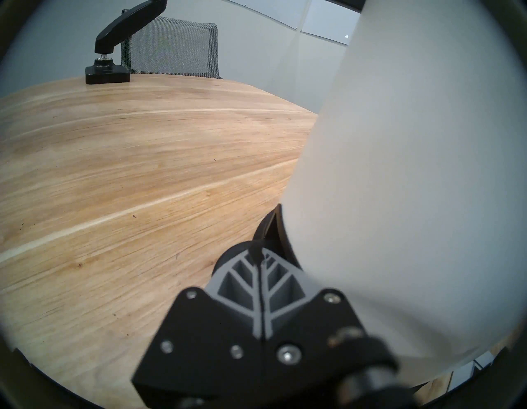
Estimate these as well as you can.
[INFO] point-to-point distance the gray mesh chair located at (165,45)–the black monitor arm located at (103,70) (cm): 52.4
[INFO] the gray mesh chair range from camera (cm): 73.0
